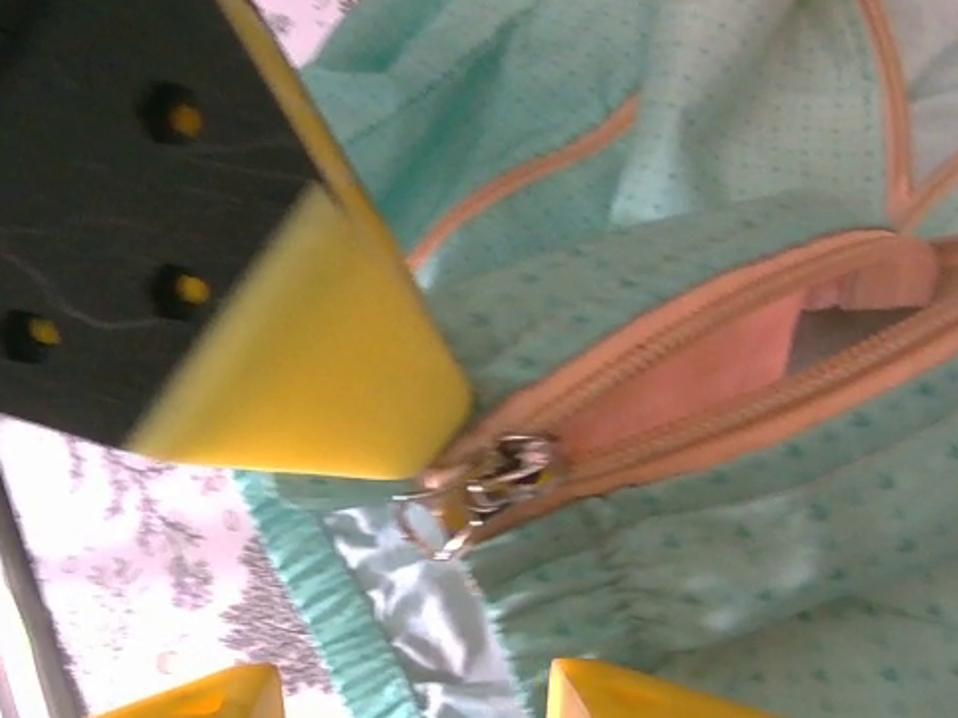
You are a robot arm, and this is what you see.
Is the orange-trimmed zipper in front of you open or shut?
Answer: Partly open
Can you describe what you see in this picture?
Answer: A yellow and black gripper part is beside the metal zipper pull of a patterned green fabric item with orange trim, which lies on a pale pink patterned surface, with two yellow fingertips at the bottom edge.
If I'm looking through this camera, how far away is the slider @ (x=490, y=480)? A rough figure will do. Say it as you would aloud.
Answer: Eleven centimetres
Tell me whether the slider @ (x=490, y=480) sits left of the fingers. Reply YES or NO.
Answer: NO
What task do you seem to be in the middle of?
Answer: I seem to be working the zipper on a green fabric bag.
